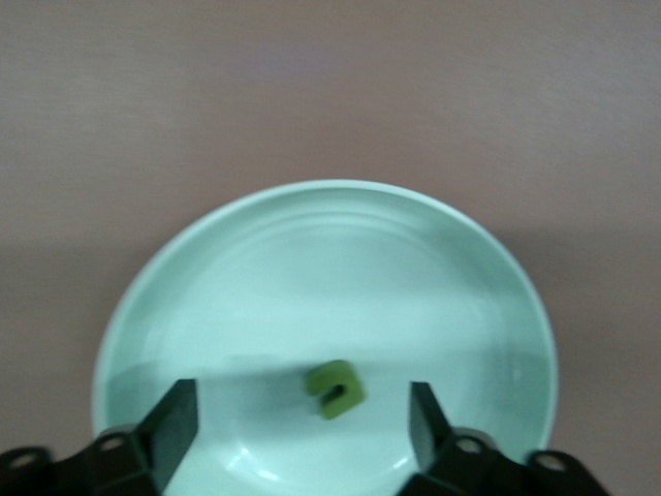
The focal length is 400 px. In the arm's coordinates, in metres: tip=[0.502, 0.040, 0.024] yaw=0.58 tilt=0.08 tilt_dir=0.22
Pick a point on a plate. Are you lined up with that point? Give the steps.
Plate: at (302, 276)
Spot straight below the gripper: (305, 368)
Error right in the image ≈ 0.000 m
Error up in the image ≈ 0.045 m
Image right, in the arm's axes = (cos(yaw), sin(yaw)) = (cos(0.58), sin(0.58)) = (0.836, 0.548)
Image up, in the arm's axes = (-sin(yaw), cos(yaw)) = (-0.548, 0.836)
Move = error right · image right + error up · image up = 0.000 · (0.836, 0.548) + 0.045 · (-0.548, 0.836) = (-0.025, 0.038) m
New position = tip + move = (0.502, 0.040) + (-0.025, 0.038) = (0.477, 0.078) m
Length of the move = √((-0.025)² + 0.038²) = 0.045 m
Lined up (within 0.02 m)? 0.045 ≥ 0.02, so no
